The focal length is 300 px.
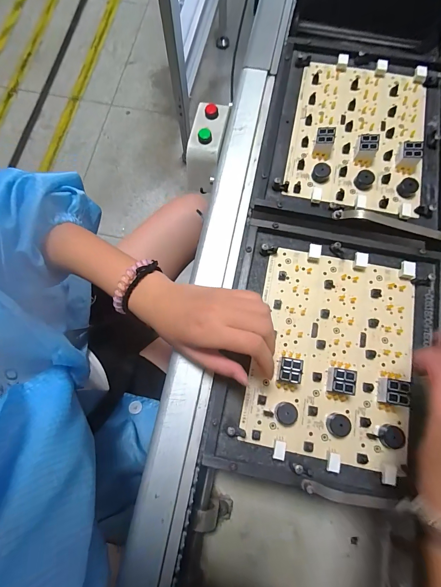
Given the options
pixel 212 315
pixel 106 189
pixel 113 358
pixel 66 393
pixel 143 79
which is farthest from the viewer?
pixel 143 79

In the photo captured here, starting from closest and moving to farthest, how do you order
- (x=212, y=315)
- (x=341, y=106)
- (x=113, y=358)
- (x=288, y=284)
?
(x=212, y=315)
(x=288, y=284)
(x=341, y=106)
(x=113, y=358)

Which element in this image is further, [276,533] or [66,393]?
[276,533]

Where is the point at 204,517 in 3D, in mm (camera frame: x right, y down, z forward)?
(-18, 254, 340)

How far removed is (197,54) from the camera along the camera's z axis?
1071 millimetres

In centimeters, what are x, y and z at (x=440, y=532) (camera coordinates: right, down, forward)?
(13.4, 14.5, 18.3)

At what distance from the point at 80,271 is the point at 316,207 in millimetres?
286

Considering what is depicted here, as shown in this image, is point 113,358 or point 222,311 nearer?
point 222,311

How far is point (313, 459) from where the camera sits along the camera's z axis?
0.986 feet

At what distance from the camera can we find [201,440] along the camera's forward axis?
1.005 ft

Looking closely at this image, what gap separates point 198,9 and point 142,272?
1.06m

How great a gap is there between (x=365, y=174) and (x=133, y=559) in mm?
480

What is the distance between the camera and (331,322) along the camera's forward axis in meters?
0.34

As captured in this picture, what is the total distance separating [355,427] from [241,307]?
0.18 metres

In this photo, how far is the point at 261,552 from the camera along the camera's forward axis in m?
0.37

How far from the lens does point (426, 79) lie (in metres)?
0.41

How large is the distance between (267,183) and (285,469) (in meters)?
0.32

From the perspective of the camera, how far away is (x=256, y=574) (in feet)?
1.20

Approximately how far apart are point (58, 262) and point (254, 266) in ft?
0.71

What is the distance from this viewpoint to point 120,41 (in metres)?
1.37

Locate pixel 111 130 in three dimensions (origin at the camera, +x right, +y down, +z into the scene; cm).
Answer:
(-46.4, -69.1, 127.8)

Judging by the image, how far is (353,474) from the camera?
0.30 meters

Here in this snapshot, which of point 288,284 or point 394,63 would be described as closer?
point 288,284
